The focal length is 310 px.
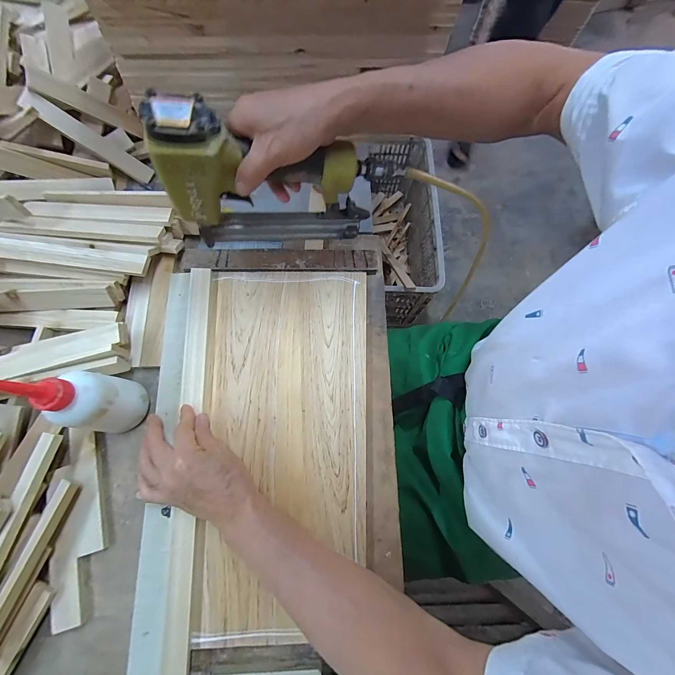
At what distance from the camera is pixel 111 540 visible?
0.337 m

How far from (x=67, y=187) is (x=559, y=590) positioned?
28.00 inches

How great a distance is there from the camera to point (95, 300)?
40.4 cm

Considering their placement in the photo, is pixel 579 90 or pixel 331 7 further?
pixel 331 7

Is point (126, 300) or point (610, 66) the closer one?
point (610, 66)

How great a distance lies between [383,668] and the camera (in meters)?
0.215

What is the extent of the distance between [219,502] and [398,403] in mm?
287

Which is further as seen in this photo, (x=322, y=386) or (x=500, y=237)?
(x=500, y=237)

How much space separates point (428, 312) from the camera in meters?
1.216

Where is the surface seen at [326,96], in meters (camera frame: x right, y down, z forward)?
(-0.009, -0.202, 0.257)

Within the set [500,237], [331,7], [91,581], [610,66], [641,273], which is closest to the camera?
[641,273]

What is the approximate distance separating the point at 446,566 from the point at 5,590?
0.500 meters

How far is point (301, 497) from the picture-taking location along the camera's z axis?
0.352 meters

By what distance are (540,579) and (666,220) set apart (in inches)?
10.30

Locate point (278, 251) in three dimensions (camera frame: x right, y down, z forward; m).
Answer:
(-0.086, -0.126, 0.448)

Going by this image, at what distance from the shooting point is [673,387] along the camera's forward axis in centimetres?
15.4

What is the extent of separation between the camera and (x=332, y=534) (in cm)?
34.3

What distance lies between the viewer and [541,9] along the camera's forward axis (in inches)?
36.92

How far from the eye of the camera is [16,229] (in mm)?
404

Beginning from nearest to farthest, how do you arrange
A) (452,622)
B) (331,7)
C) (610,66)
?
(610,66) < (331,7) < (452,622)

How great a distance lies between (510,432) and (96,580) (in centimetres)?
44.7

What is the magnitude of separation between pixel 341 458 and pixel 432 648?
179mm

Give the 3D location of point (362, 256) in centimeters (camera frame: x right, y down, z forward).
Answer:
(3.7, -12.0, 45.4)
